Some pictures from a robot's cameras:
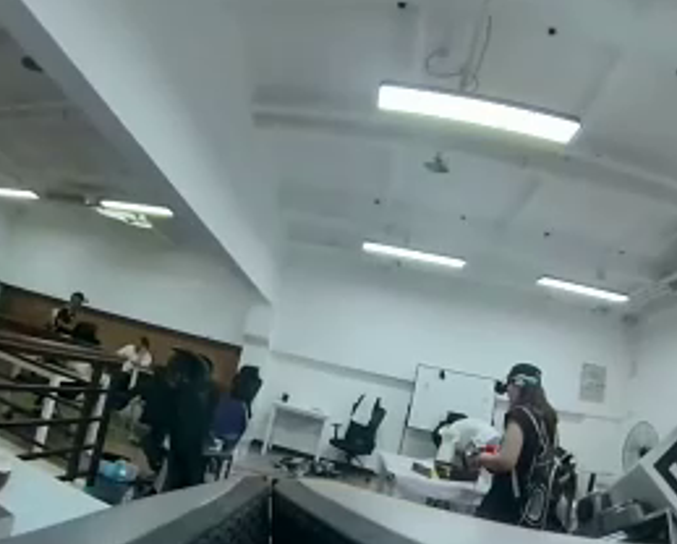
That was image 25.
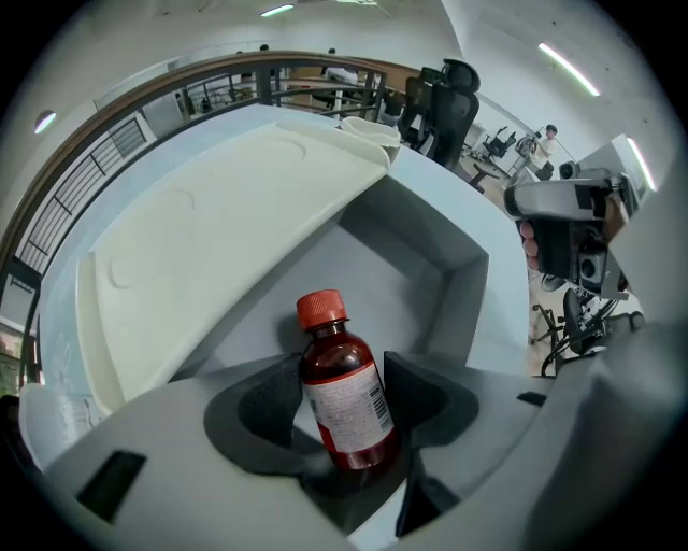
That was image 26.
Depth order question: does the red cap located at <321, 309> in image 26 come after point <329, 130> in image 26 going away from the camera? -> No.
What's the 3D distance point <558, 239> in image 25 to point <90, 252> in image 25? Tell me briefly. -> Looks like 6.82m.
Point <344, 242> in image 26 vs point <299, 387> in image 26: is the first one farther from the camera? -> Yes.
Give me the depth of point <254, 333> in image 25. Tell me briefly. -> Roughly 5.76m from the viewpoint.
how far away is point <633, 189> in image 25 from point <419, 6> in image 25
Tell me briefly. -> Straight line: 2.74m.
